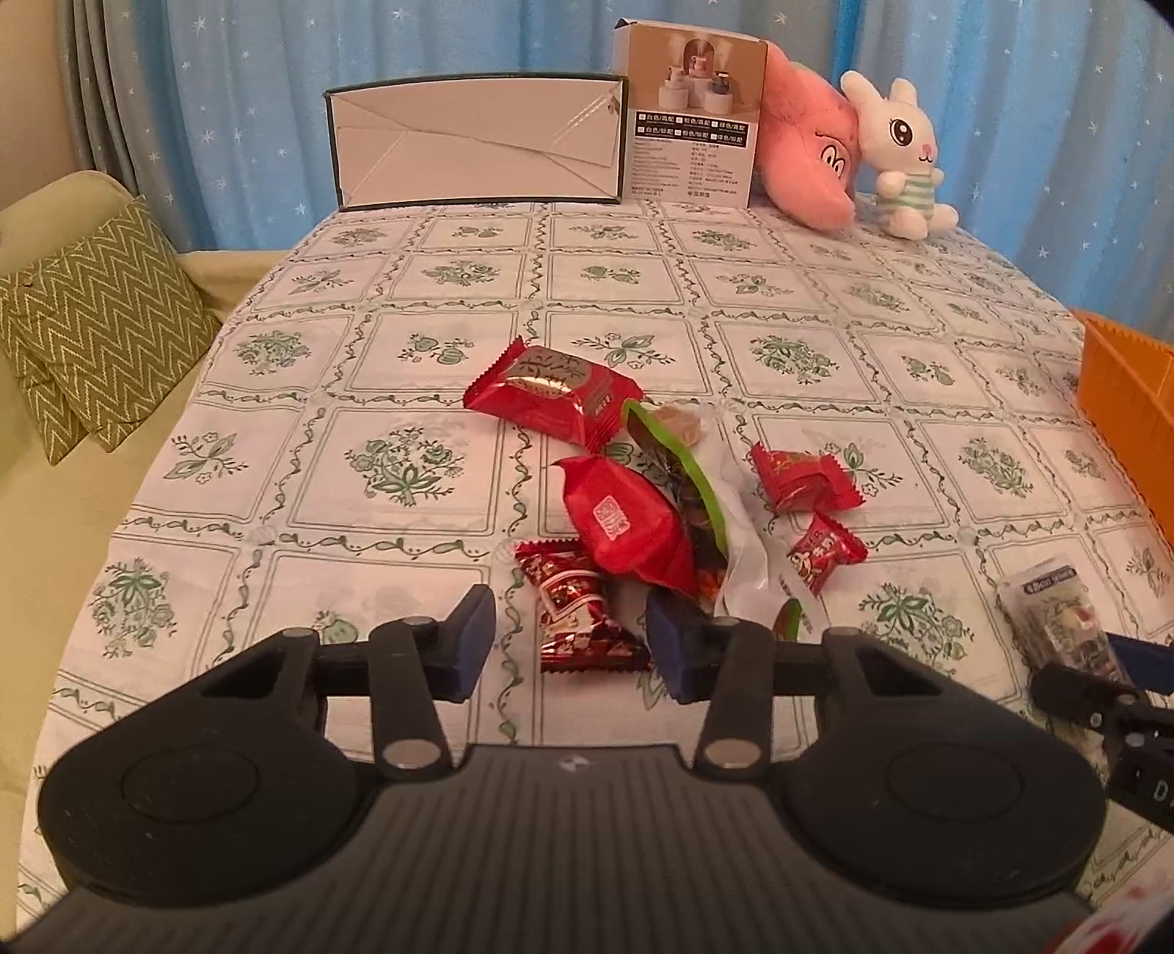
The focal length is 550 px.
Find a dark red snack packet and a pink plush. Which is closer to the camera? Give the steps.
Dark red snack packet: at (572, 398), depth: about 21.6 cm
Pink plush: at (808, 144), depth: about 44.2 cm
Compare the depths: 21.6 < 44.2
Closer: dark red snack packet
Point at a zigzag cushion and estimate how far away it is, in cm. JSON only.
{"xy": [111, 316], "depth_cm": 67.7}
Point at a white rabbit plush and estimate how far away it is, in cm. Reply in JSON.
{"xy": [899, 144], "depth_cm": 40.9}
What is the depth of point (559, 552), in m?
0.18
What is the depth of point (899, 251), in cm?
44.5
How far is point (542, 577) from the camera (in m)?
0.17
